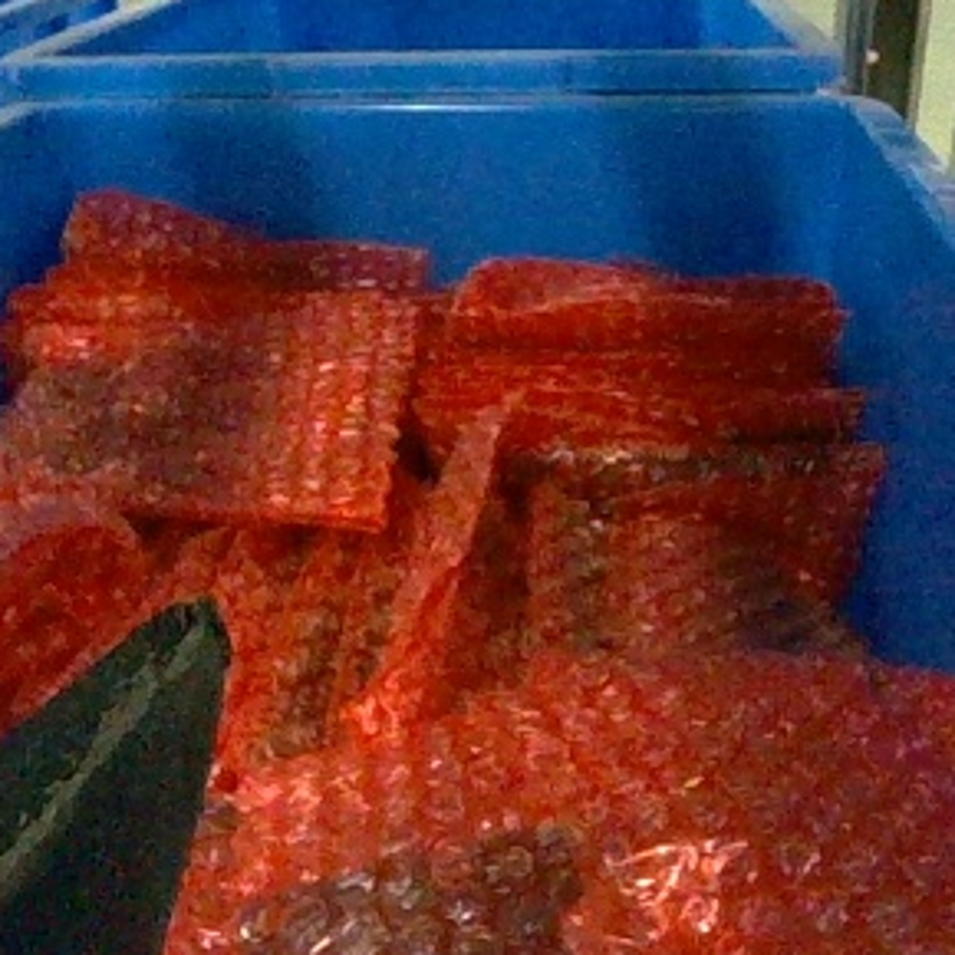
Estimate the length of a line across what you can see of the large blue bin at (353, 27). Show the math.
True size ≈ 34.8 cm
Endpoints: (70, 30), (807, 23)
Size in pixels = √((807 - 70)² + (30 - 23)²) = 737 px
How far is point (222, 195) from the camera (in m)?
0.522
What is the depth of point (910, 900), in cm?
22.4
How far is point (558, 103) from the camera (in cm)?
51.9
